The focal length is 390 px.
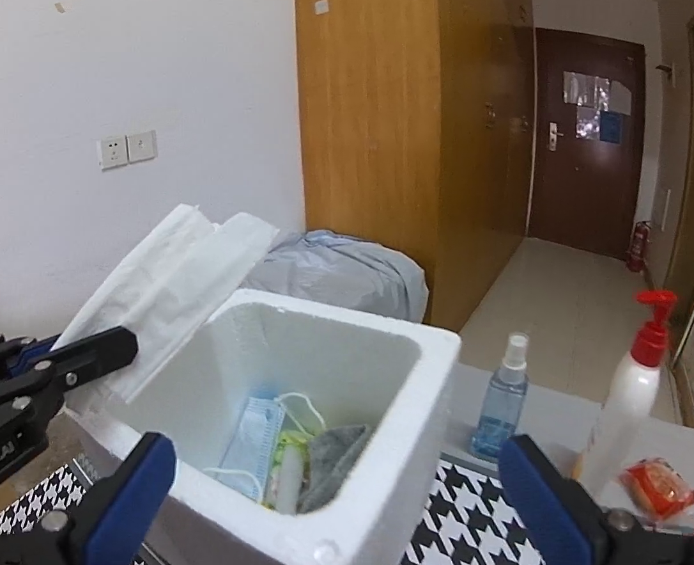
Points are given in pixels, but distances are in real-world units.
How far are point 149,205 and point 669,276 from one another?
9.523ft

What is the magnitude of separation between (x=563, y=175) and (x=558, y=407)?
3419 millimetres

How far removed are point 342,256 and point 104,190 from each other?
0.857 m

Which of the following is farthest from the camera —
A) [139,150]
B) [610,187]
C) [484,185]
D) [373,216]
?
[610,187]

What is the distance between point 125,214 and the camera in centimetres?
97.1

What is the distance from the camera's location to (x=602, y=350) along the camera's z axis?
5.742ft

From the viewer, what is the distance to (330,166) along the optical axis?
1496mm

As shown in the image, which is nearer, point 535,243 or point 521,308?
point 521,308

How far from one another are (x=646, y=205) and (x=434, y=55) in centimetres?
286.1

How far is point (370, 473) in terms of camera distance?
0.141 metres

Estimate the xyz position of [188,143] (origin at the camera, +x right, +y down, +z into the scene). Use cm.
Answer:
(-48.4, -44.2, 109.1)

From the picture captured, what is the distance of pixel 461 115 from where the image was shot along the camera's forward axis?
1.351 metres

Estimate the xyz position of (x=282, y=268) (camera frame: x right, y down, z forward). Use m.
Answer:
(-0.232, -0.052, 1.394)

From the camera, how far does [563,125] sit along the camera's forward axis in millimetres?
2928

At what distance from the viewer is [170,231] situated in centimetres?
18.0

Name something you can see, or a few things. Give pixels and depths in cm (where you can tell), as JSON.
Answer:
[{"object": "blue face mask", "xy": [253, 445], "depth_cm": 27.9}, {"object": "small blue spray bottle", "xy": [502, 407], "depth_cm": 30.4}, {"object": "white foam box", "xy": [374, 503], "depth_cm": 12.7}, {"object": "towel", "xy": [170, 285], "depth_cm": 17.1}, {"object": "small red packet", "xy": [659, 487]}, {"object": "green-and-white packet", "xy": [288, 464], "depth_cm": 24.9}]

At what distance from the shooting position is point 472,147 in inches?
60.74
